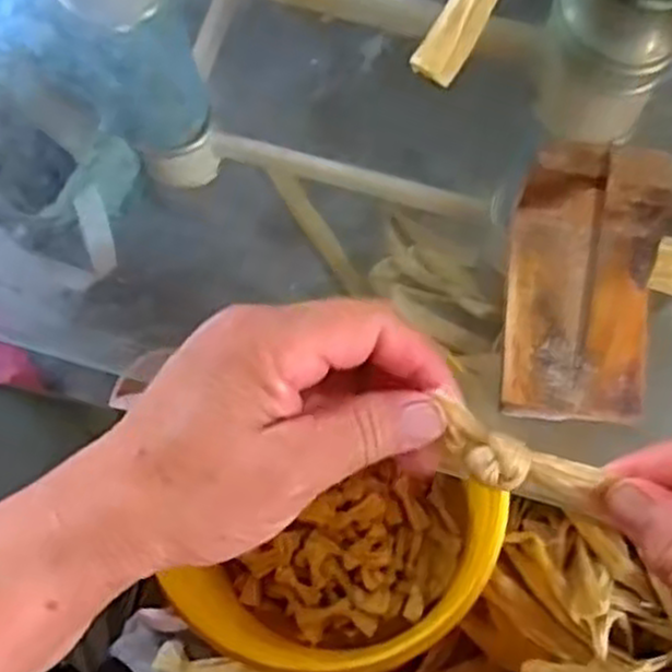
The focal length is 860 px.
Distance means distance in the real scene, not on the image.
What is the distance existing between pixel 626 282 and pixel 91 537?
25.4 cm

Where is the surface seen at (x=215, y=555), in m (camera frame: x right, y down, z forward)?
(-0.035, 0.064, 0.250)

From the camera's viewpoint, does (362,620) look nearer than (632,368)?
No

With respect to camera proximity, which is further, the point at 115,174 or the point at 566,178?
the point at 115,174

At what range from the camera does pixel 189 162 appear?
826mm

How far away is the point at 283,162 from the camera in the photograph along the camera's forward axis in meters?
0.846

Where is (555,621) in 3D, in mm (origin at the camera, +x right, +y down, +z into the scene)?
(171, 222, 647)

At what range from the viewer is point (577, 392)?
36.2cm

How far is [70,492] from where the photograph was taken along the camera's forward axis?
250 millimetres

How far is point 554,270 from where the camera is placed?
38.1 centimetres

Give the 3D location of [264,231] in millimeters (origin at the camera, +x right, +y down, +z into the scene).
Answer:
(-69, -103, 876)

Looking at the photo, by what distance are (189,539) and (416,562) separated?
1.816 ft

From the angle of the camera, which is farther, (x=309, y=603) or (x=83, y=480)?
(x=309, y=603)

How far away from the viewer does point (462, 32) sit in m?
0.438

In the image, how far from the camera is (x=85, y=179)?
736mm

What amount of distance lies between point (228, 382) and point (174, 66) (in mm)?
521

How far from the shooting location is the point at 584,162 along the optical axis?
14.00 inches

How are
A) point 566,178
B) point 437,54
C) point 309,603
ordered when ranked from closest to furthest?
point 566,178 → point 437,54 → point 309,603

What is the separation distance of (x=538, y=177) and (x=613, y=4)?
0.577 ft

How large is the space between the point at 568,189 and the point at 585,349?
68mm

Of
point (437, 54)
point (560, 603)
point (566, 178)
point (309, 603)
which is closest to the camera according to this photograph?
point (566, 178)

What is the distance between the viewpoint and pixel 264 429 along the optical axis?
0.251m

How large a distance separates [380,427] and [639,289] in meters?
0.177
